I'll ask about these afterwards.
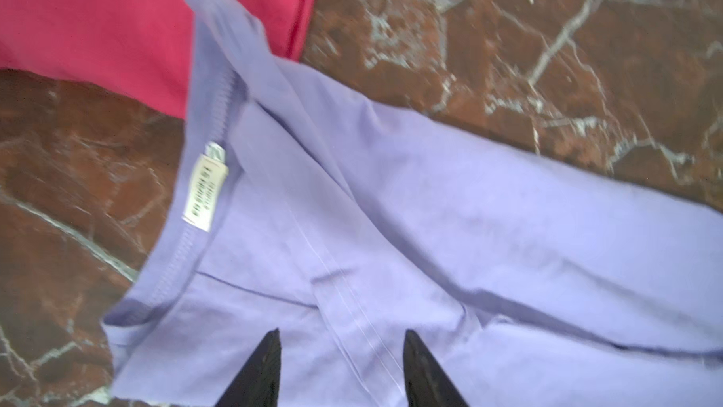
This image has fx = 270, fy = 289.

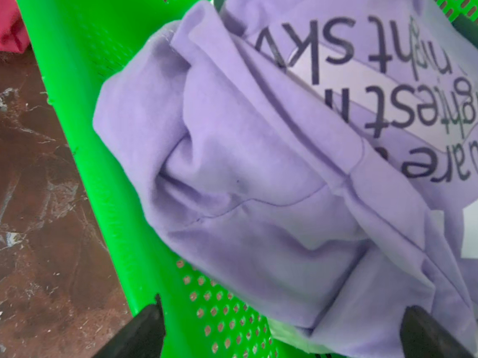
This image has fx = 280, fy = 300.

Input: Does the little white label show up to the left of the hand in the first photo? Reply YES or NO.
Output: YES.
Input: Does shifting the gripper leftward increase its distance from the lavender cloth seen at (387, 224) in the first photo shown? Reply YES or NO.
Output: YES.
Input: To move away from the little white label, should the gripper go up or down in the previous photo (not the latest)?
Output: down
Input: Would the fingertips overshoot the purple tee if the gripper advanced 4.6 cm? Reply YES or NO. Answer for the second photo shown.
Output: YES.
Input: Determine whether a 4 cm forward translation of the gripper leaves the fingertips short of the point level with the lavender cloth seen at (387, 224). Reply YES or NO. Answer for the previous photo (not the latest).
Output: YES.
